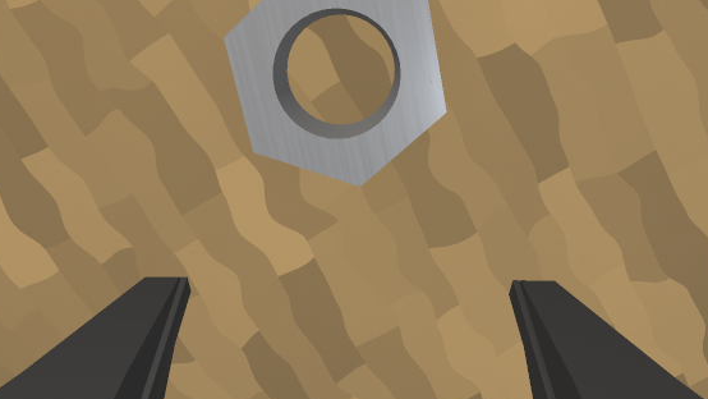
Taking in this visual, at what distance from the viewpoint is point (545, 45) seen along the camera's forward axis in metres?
0.120

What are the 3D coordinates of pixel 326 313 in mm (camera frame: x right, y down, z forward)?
(-7, 29, 139)

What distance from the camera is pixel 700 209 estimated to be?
5.11 inches

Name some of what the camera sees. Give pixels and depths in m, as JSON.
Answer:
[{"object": "nut", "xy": [274, 93], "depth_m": 0.104}]

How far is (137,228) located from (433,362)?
8.2 cm

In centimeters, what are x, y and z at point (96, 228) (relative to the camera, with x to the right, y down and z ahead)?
(-6.3, 0.7, 13.3)

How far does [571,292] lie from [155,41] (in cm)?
11.6

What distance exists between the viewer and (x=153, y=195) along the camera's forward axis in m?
0.131

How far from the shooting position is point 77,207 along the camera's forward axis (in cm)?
13.2

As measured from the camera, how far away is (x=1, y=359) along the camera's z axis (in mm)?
144

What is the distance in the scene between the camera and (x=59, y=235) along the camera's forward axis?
13.4cm

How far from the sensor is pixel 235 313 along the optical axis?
0.457 feet

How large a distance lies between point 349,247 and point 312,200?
0.015 m

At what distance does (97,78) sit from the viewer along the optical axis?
12.4 centimetres

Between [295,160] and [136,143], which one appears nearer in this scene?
[295,160]

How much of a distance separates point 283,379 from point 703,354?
4.25 inches
